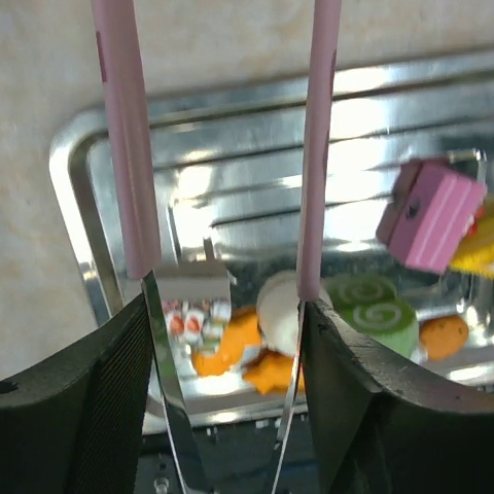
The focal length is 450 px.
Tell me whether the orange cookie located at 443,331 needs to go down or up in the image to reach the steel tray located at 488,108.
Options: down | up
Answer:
up
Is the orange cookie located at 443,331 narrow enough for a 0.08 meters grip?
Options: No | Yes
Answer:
Yes
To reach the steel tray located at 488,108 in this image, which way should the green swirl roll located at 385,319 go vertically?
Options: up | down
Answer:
up
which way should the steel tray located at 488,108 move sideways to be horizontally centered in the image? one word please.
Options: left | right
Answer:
left
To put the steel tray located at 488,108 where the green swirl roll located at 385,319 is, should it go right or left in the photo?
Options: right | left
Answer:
left
